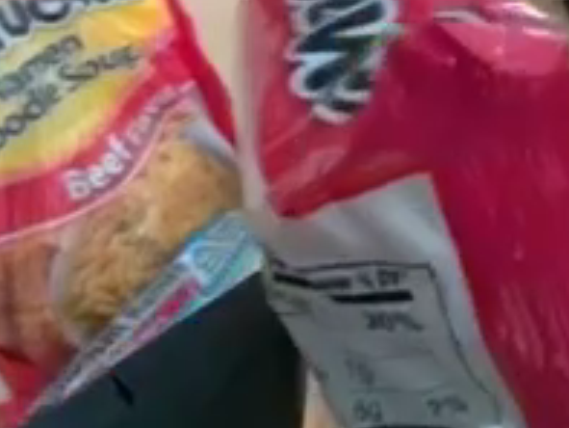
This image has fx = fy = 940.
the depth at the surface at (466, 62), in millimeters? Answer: The distance between the camera and the surface at (466, 62) comes out to 72 mm.
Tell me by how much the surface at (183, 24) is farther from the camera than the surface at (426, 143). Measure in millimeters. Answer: Relative to the surface at (426, 143), the surface at (183, 24) is further back by 249 mm.
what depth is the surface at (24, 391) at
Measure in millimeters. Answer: The distance between the camera and the surface at (24, 391) comes out to 275 mm.
